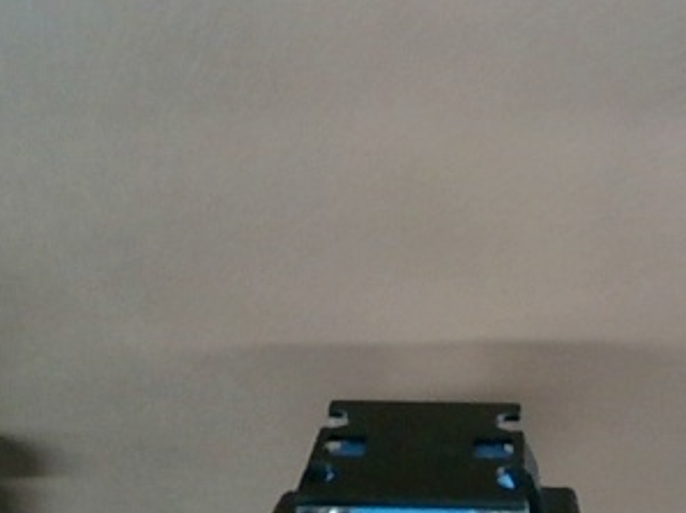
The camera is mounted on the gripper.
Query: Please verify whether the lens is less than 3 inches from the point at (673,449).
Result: no
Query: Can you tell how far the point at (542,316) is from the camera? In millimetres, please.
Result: 179 millimetres, roughly.
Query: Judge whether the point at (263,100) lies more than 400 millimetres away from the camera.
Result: no
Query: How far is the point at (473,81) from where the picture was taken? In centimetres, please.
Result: Depth: 16.2 centimetres.
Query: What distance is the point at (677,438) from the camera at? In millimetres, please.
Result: Somewhere near 186 millimetres.
